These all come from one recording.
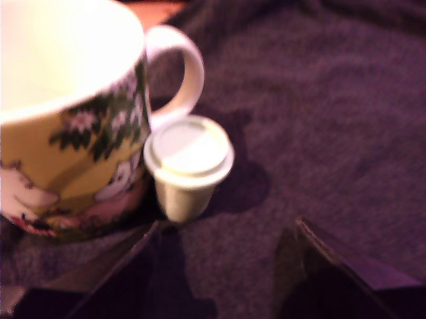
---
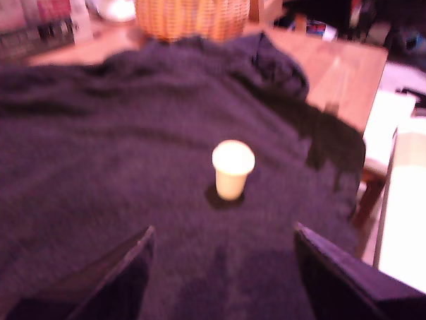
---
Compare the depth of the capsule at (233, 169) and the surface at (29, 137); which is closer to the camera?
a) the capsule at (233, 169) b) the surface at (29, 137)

a

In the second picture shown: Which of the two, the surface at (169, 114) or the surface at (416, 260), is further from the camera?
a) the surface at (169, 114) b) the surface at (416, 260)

a

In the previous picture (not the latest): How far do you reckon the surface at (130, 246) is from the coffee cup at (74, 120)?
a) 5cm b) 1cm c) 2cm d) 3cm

a

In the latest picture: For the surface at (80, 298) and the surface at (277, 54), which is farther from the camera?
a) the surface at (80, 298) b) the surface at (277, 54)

b

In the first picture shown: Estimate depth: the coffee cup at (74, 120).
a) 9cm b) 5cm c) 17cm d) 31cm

a

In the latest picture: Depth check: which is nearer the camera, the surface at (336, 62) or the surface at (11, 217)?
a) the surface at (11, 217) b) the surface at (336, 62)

a

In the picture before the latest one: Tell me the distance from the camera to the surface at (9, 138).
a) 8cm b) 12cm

a

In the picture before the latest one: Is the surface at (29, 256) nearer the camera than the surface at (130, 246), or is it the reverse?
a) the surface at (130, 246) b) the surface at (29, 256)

a

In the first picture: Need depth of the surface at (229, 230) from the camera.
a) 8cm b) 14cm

b

